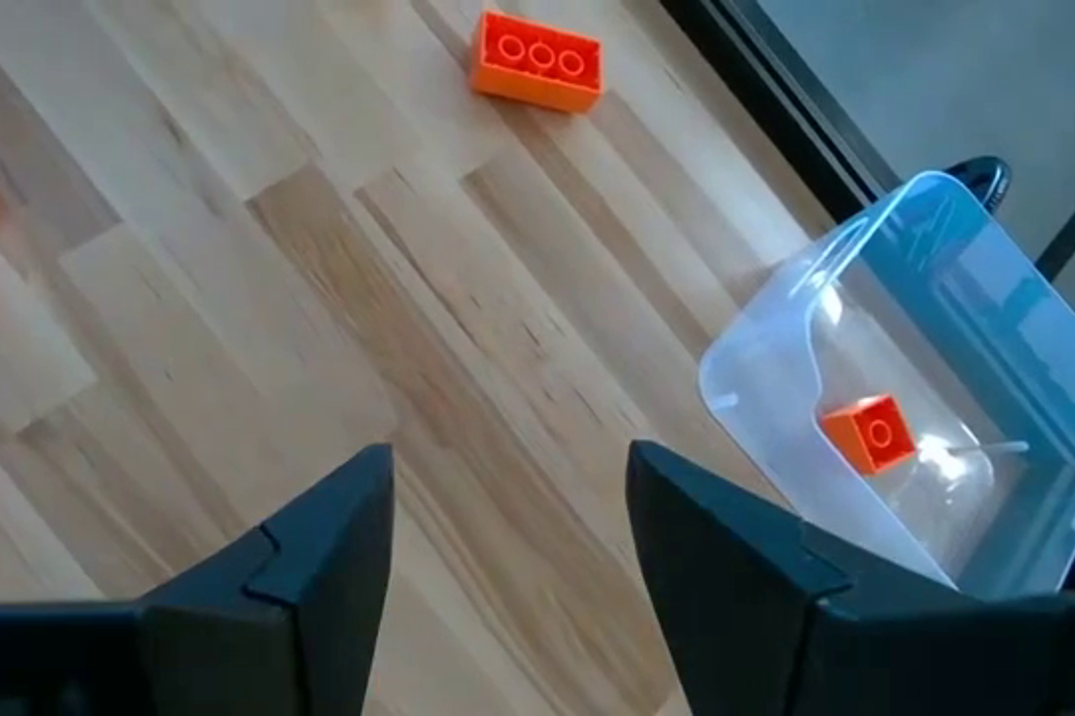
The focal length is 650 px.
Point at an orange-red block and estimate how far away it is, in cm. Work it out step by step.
Pixel: (866, 428)
Opposite edges: (855, 404), (882, 471)
Apparent size = √((882 − 855)² + (471 − 404)²) = 72 px
Actual size ≈ 3.6 cm
Distance from the camera = focal length × actual size ÷ apparent size = 650 × 3.6 ÷ 72 = 32.5 cm
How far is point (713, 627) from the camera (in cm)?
7.7
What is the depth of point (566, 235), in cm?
32.3
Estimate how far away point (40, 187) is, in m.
0.254
